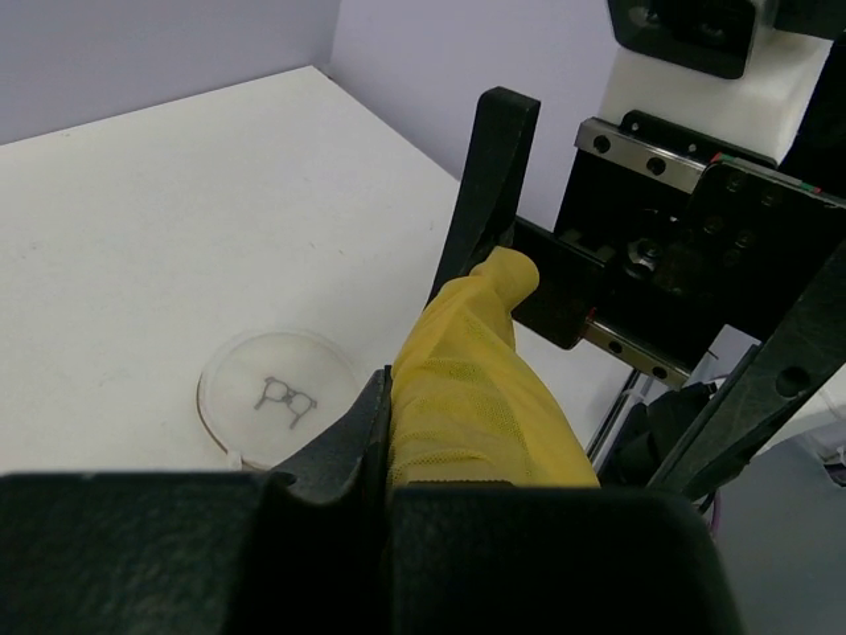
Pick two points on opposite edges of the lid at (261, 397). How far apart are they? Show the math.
Physical size ≈ 15.1 cm
Opposite edges: (213, 436), (331, 343)
Size in pixels = sqrt((331 - 213)^2 + (436 - 343)^2) = 150 px
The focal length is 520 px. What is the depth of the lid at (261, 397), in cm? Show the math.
Depth = focal length * physical size / size in pixels = 520 * 15.1 / 150 = 52.3 cm
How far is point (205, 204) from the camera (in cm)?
61.1
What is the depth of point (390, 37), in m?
0.81
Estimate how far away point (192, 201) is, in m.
0.61
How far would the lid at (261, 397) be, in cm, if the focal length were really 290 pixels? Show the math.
Depth = focal length * physical size / size in pixels = 290 * 15.1 / 150 = 29.2 cm
